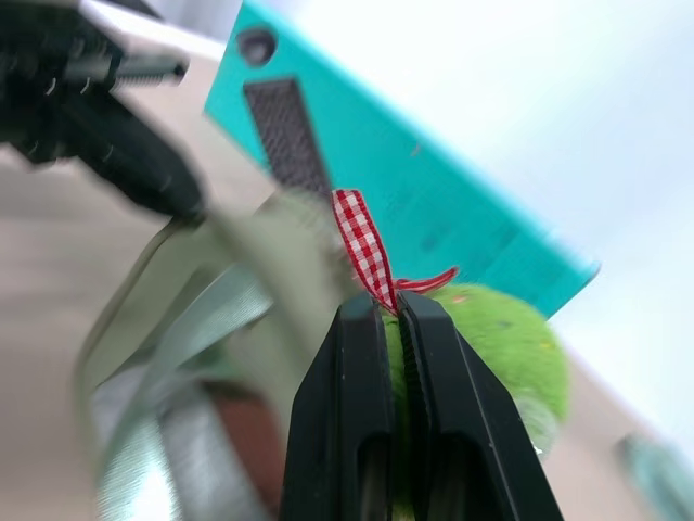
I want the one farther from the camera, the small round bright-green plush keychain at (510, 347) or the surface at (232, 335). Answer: The surface at (232, 335)
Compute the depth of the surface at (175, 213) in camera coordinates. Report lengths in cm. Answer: Roughly 17.9 cm
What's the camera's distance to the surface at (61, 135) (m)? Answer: Roughly 0.167 m
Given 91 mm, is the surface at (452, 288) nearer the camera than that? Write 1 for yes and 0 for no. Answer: 0
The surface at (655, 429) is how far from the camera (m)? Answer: Roughly 0.542 m
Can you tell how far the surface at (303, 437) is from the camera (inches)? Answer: Roughly 2.4 in
